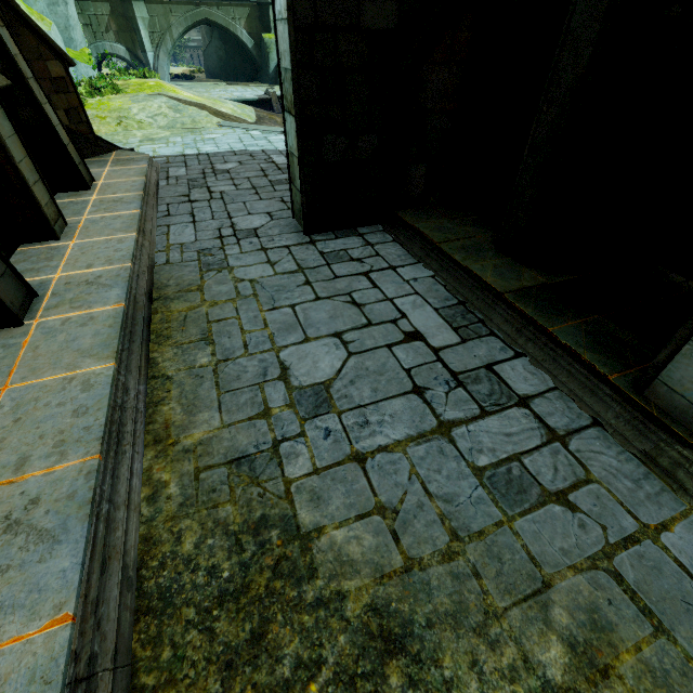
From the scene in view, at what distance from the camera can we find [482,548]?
2.56 m

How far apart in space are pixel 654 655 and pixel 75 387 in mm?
4880

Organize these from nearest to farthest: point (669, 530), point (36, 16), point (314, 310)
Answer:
1. point (669, 530)
2. point (314, 310)
3. point (36, 16)

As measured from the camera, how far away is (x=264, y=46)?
26.7 m

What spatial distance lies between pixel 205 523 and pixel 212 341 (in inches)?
87.2

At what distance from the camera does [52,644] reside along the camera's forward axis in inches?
75.4

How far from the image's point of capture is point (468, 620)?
224 cm

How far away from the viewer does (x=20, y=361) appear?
3576 mm

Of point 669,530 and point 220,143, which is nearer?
point 669,530

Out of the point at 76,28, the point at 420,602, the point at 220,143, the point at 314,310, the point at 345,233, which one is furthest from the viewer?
the point at 76,28

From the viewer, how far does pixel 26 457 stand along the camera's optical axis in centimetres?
276

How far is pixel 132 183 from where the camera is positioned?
7898 millimetres

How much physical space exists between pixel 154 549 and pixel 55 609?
0.59 meters

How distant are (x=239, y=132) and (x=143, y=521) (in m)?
14.8

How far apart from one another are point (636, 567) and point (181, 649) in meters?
3.12

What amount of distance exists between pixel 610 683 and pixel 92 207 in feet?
30.6

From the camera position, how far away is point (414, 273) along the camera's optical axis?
5559 millimetres

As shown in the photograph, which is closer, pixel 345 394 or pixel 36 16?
pixel 345 394

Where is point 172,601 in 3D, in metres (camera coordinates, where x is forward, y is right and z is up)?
(2.30, -1.16, -1.70)

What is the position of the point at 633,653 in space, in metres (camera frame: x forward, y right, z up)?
(2.13, 1.77, -1.89)

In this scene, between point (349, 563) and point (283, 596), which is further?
point (349, 563)

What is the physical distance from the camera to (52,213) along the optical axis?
225 inches

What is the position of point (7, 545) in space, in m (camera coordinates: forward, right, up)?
(2.29, -2.24, -1.31)
